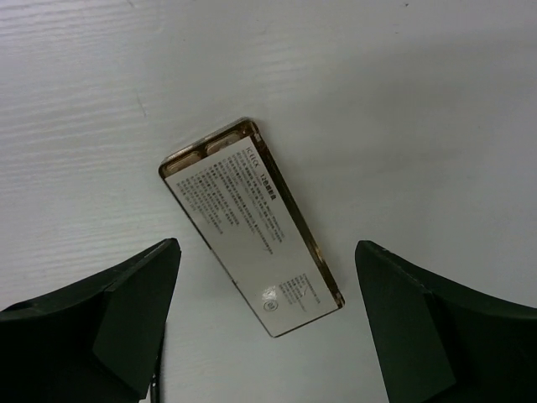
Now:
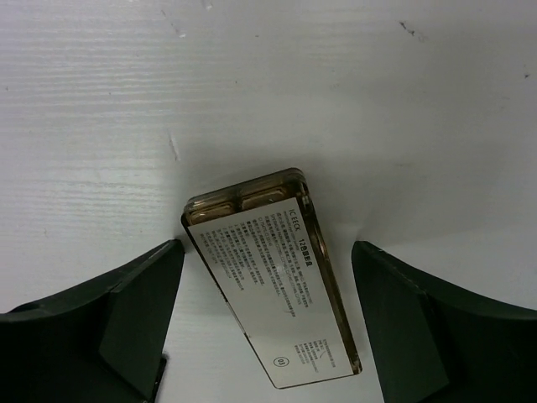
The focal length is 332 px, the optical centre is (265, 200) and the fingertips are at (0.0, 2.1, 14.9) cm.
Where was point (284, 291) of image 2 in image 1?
[258, 229]
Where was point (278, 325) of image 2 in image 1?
[260, 265]
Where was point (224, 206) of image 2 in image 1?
[192, 154]
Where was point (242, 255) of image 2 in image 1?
[216, 198]
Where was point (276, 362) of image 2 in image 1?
[266, 307]
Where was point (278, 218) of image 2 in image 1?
[239, 157]
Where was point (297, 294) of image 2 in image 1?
[270, 229]
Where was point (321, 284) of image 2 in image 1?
[288, 215]
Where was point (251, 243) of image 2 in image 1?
[220, 185]
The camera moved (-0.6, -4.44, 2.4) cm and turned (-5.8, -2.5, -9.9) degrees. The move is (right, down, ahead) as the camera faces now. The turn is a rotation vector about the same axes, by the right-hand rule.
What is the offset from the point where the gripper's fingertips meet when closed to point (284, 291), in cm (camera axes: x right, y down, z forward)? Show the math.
Same point in image 1: (258, 229)
Lens distortion: small
With the camera's turn undone = (258, 229) rotated by (5.8, 2.5, 9.9) degrees = (270, 195)
Parallax in y = 195 − 291 = -96 px
Pixels from centre = 195 − 200 = -5 px
Depth = (focal length × move down − pixels from centre × move ahead) / parallax = (332 × (-4.44) − (-5) × 2.4) / (-96) = (-1474.08 − (-12)) / (-96) = -1462.08 / (-96) = 15.2 cm
Right of the camera = (x − centre x) × depth / focal length = (284 − 265) × 15.2 / 332 = 0.9 cm
Down from the camera = (y − centre y) × depth / focal length = (291 − 200) × 15.2 / 332 = 4.2 cm
Offset = (right, down, depth) − fingertips = (0.9, 4.2, 15.2) − (0.0, 2.1, 14.9) = (0.9, 2.1, 0.3) cm
If I closed now, would that point be between the fingertips? maybe
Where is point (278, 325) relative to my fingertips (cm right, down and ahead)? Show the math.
Same point in image 1: (260, 265)
Lens distortion: small
With the camera's turn undone = (260, 265) rotated by (5.8, 2.5, 9.9) degrees = (266, 230)
Parallax in y = 230 − 325 = -95 px
Pixels from centre = 230 − 200 = 30 px
Depth = (focal length × move down − pixels from centre × move ahead) / parallax = (332 × (-4.44) − 30 × 2.4) / (-95) = (-1474.08 − 72) / (-95) = -1546.08 / (-95) = 16.3 cm
Right of the camera = (x − centre x) × depth / focal length = (278 − 265) × 16.3 / 332 = 0.6 cm
Down from the camera = (y − centre y) × depth / focal length = (325 − 200) × 16.3 / 332 = 6.1 cm
Offset = (right, down, depth) − fingertips = (0.6, 6.1, 16.3) − (0.0, 2.1, 14.9) = (0.6, 4.0, 1.4) cm
If I closed now, would that point be between the fingertips? no
